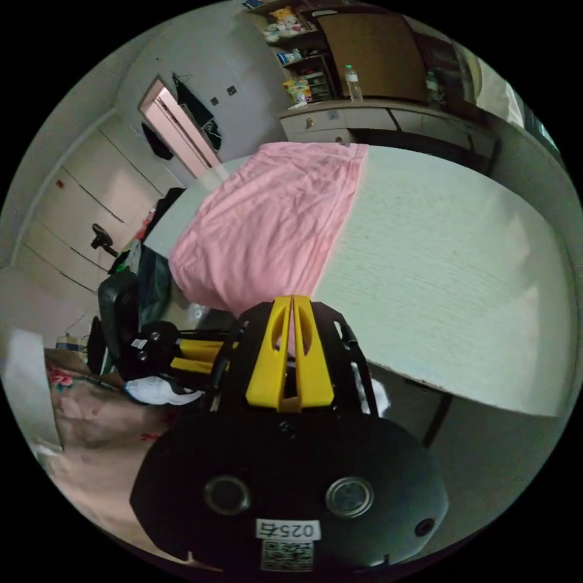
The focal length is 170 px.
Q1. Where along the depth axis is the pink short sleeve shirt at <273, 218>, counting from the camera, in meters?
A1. 0.243 meters

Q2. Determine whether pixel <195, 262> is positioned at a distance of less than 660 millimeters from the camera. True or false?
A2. True

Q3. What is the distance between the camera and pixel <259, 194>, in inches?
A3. 11.2 inches

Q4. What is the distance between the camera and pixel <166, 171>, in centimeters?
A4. 176.2 centimeters

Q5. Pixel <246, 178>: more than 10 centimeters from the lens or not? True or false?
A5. True

